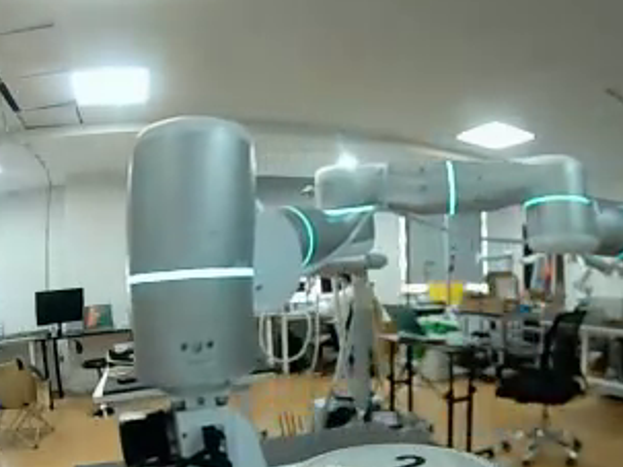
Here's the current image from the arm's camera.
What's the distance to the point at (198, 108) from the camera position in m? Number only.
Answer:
3.71
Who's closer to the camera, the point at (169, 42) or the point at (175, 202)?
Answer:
point at (175, 202)
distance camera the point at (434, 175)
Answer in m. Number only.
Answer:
0.81
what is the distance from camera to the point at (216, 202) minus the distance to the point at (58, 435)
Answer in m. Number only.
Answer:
-2.73
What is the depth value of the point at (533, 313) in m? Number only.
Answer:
4.05
